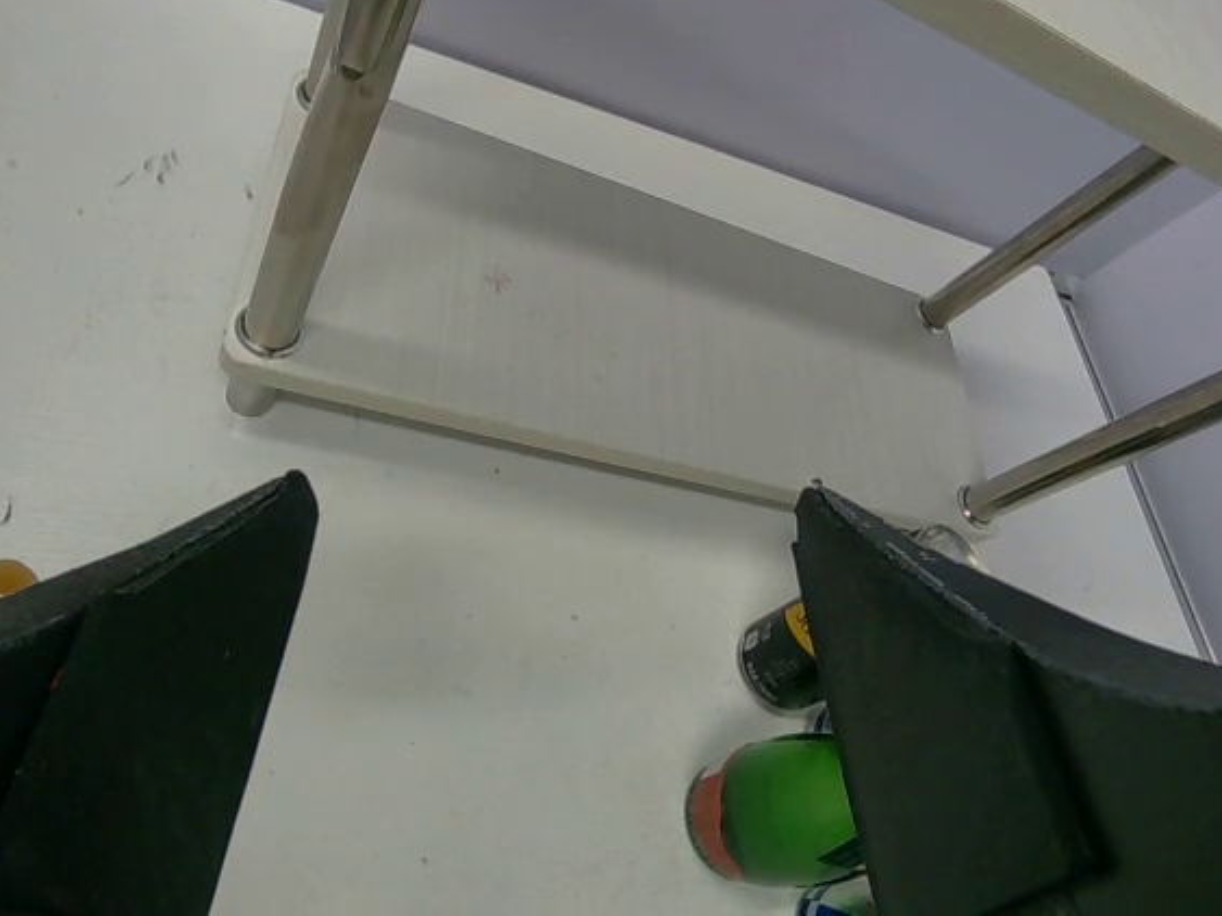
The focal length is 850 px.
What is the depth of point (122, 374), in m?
0.420
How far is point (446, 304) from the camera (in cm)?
44.8
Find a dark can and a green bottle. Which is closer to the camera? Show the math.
Dark can: pixel (773, 645), depth ≈ 48.0 cm
Green bottle: pixel (769, 819), depth ≈ 39.3 cm
Comparison: 39.3 < 48.0
Closer to the camera: green bottle
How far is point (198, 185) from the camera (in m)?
0.487
